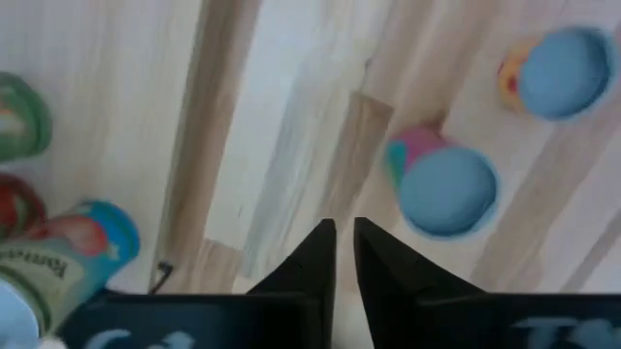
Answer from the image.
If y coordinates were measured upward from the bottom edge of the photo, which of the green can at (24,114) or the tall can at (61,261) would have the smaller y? the tall can
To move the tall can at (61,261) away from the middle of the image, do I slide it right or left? left
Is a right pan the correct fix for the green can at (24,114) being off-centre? no
